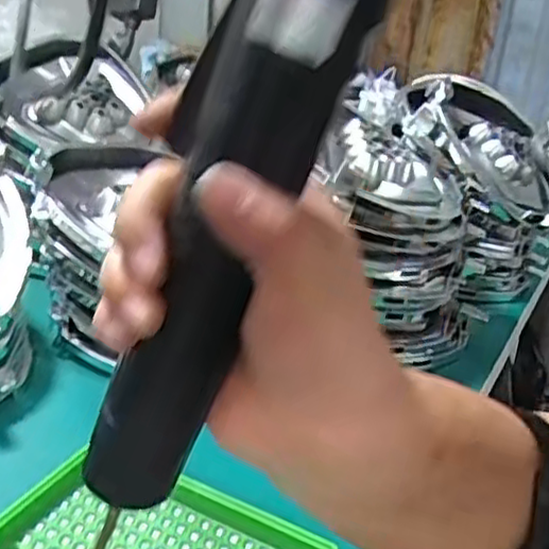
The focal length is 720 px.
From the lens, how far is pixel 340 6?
180 millimetres

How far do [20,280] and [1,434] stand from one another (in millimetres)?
88

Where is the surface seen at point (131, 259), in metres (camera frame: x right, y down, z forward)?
(-0.043, -0.005, 0.218)

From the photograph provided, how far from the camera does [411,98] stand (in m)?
0.556

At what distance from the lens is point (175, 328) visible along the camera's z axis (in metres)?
0.229

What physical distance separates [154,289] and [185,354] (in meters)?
0.027

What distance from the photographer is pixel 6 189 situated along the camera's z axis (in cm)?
46.2

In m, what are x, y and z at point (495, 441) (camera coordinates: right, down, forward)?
(0.082, 0.062, 0.268)

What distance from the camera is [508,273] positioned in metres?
0.578

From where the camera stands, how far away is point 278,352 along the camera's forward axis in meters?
0.217

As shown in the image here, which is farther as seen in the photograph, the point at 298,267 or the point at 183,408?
the point at 183,408

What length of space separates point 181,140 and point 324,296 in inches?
2.50

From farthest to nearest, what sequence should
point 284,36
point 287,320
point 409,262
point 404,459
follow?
point 409,262
point 404,459
point 287,320
point 284,36

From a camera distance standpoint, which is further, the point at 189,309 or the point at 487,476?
the point at 487,476

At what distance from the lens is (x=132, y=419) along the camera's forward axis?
9.49 inches

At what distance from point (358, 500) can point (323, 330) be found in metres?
0.074

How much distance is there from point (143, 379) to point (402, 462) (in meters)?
0.089

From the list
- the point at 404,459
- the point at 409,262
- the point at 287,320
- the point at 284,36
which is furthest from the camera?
the point at 409,262

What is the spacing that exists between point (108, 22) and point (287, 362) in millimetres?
733

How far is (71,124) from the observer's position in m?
0.550

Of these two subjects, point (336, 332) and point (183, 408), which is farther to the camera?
point (183, 408)

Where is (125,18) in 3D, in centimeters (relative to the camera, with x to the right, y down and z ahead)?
(-17.2, -29.7, 82.9)

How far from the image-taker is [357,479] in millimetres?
241
